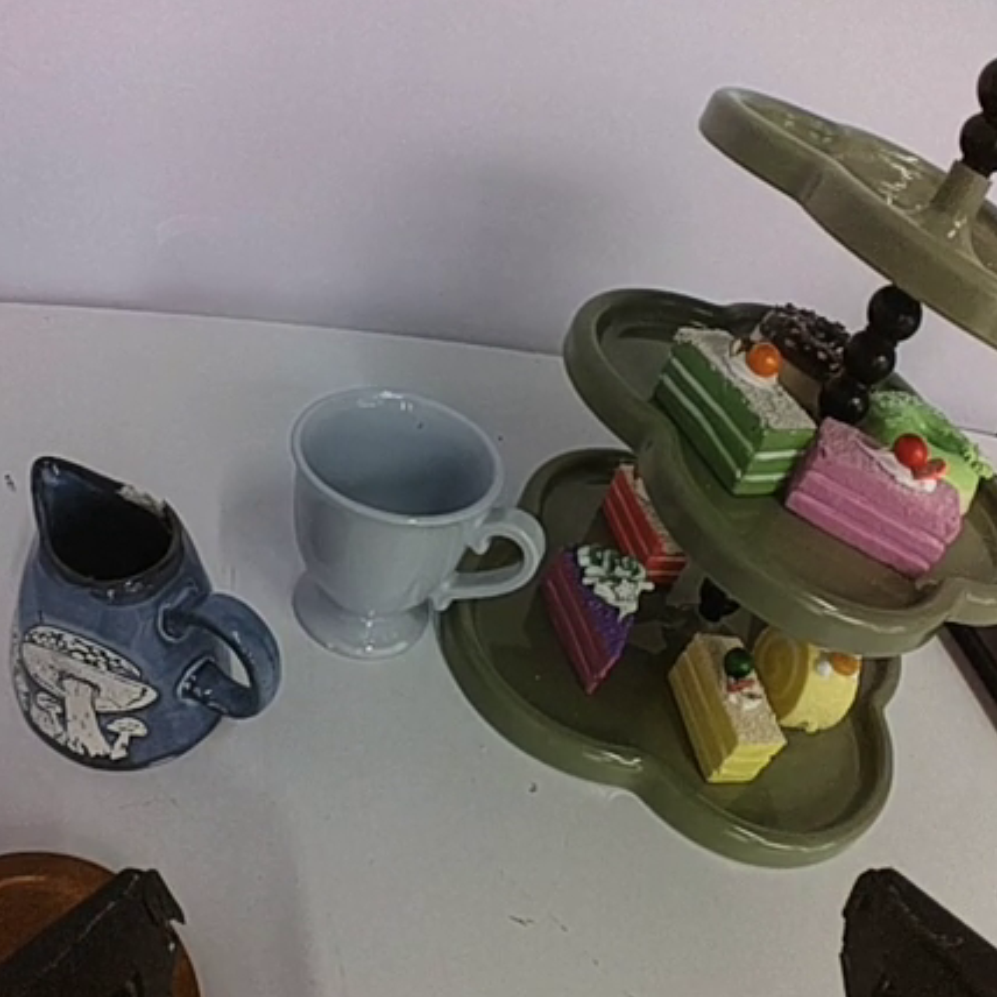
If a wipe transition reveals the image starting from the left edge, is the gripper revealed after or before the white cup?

After

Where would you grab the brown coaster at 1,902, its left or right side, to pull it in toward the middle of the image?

Right

